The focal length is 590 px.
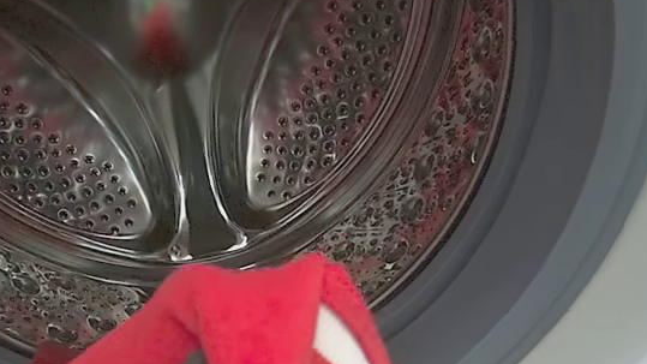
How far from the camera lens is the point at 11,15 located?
0.46 meters

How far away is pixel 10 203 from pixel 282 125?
27.1 cm

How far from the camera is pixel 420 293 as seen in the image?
291 millimetres

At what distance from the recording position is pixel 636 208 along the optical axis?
9.61 inches

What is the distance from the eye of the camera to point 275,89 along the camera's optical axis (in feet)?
1.79

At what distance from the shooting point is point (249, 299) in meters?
0.09

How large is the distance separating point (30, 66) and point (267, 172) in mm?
235

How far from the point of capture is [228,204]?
59.0 centimetres

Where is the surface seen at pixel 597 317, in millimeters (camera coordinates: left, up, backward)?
(-119, -61, -267)

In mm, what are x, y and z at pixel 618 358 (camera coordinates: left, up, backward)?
(-137, -84, -283)

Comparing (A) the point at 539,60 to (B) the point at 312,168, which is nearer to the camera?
(A) the point at 539,60

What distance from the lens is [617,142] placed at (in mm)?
221

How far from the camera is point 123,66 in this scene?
0.51 metres

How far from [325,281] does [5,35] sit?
1.573ft

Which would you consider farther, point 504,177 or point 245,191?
point 245,191

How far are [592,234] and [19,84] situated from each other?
455 millimetres

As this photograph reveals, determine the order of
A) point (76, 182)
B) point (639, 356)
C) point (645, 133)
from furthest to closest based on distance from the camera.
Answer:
point (76, 182)
point (639, 356)
point (645, 133)

